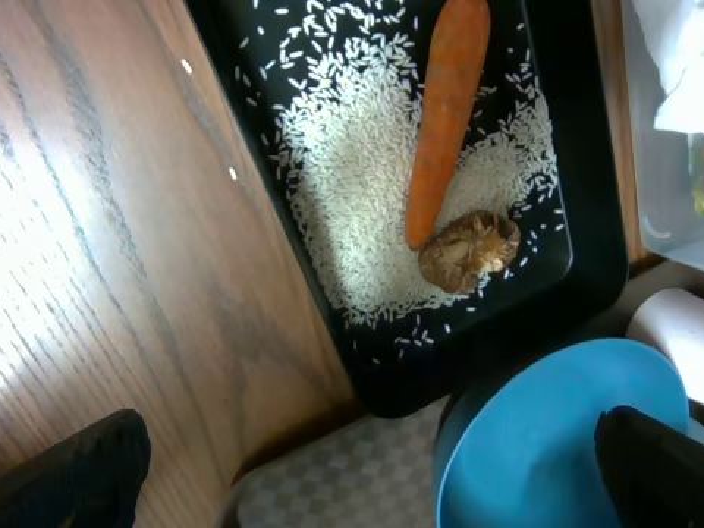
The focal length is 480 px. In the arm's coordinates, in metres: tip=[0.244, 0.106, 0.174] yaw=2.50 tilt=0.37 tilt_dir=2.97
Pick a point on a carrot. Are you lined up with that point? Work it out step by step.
Carrot: at (443, 119)
Where the gripper would land: (263, 234)
Error right in the picture ~ 0.092 m
Error up in the picture ~ 0.062 m
Picture right, in the arm's axes = (cos(yaw), sin(yaw)) = (cos(2.50), sin(2.50)) = (-0.801, 0.598)
Picture up, in the arm's axes = (-sin(yaw), cos(yaw)) = (-0.598, -0.801)
Move = error right * picture right + error up * picture up = 0.092 * (-0.801, 0.598) + 0.062 * (-0.598, -0.801) = (-0.111, 0.005) m
New position = tip + move = (0.244, 0.106) + (-0.111, 0.005) = (0.133, 0.111) m
Length of the move = sqrt((-0.111)**2 + 0.005**2) = 0.111 m
Lined up (within 0.02 m)? 0.111 >= 0.02, so no
